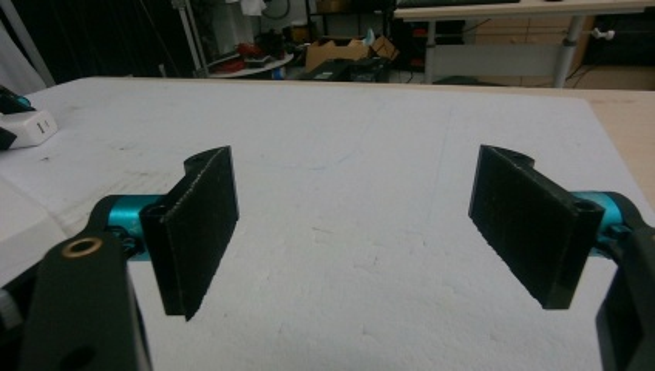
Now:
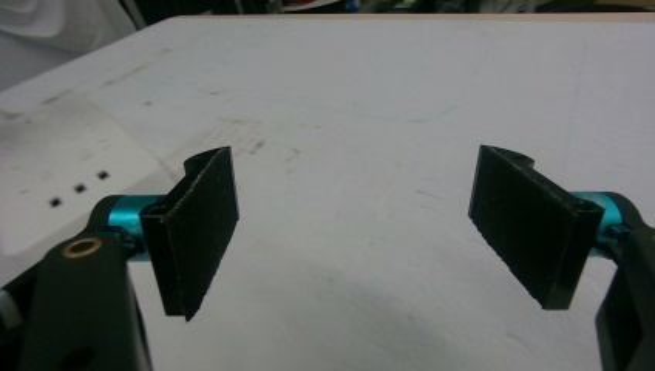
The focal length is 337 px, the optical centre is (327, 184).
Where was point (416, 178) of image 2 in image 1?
[313, 217]
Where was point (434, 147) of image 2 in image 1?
[330, 190]
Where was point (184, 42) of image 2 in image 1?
[96, 101]
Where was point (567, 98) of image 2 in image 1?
[437, 147]
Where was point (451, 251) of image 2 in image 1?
[340, 277]
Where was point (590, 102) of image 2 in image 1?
[453, 150]
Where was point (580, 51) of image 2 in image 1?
[447, 112]
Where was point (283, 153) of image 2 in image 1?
hidden
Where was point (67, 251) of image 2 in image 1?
on the gripper
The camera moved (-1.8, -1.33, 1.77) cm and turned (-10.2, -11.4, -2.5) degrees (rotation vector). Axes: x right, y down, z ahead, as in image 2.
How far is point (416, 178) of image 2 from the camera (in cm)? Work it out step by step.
Match in image 1: (313, 217)
Lens distortion: small
Corrected for the turn = (313, 217) rotated by (10.2, 11.4, 2.5) degrees = (381, 158)
Shift in x = 381 - 416 = -35 px
Pixels from centre = 381 - 327 = 54 px
Depth = (focal length * move right - pixels from centre * move ahead) / shift = (337 * (-1.8) - 54 * 1.77) / (-35) = (-606.6 - 95.58) / (-35) = -702.18 / (-35) = 20.1 cm
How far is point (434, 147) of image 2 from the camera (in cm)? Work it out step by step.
Match in image 1: (330, 190)
Lens distortion: small
Corrected for the turn = (330, 190) rotated by (10.2, 11.4, 2.5) degrees = (400, 130)
Shift in x = 400 - 434 = -34 px
Pixels from centre = 400 - 327 = 73 px
Depth = (focal length * move right - pixels from centre * move ahead) / shift = (337 * (-1.8) - 73 * 1.77) / (-34) = (-606.6 - 129.21) / (-34) = -735.81 / (-34) = 21.6 cm
